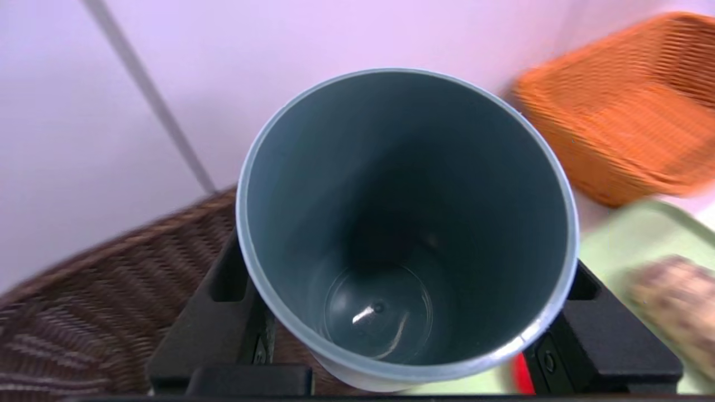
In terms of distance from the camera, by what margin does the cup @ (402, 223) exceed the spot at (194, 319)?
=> 70 mm
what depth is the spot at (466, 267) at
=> 128 mm
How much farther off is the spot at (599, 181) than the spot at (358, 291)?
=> 206 mm
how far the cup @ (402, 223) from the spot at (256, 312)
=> 79 mm
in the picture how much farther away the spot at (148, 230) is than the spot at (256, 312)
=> 193 mm
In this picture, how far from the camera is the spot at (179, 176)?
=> 265 mm
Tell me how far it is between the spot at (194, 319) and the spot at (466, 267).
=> 89 mm
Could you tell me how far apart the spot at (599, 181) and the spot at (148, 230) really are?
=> 421 mm
